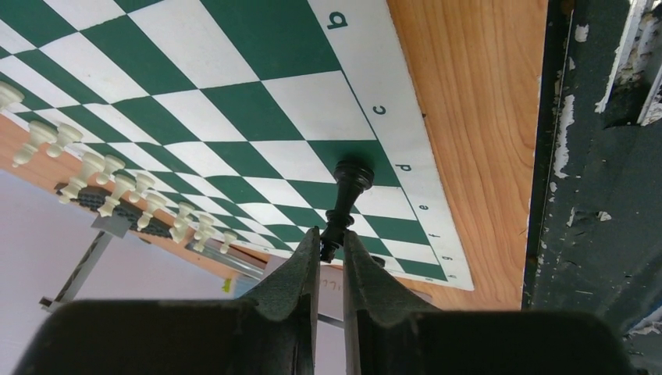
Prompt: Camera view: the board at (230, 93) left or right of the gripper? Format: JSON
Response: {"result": "left"}

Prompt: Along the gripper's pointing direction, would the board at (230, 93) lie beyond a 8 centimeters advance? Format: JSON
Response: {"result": false}

